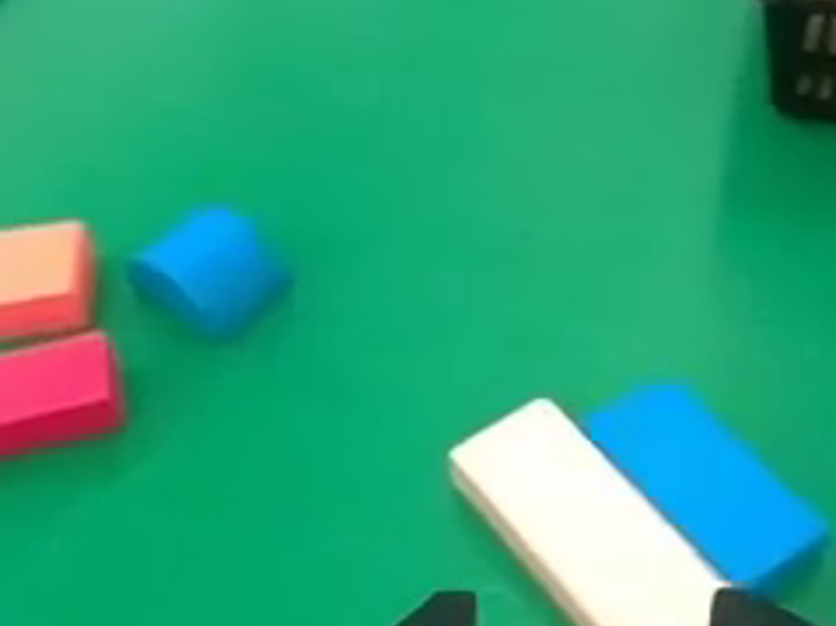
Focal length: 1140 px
Prompt: To give the salmon cube near (33, 274) more sideways clearance from the blue block near (708, 480), which way should the salmon cube near (33, 274) be slid in the image, left or right?
Response: Left

Prompt: Which side of the salmon cube near (33, 274), left or right in the image, would need padding to protect it from a sideways knock against the cream bar?
Response: Right

Prompt: Dragging the cream bar to the right in the image: toward the centre or away from the centre?
Response: Away from the centre

Prompt: If the blue block near (708, 480) were pushed to the right in the image, would it end up nearer the photo's centre?
Response: No

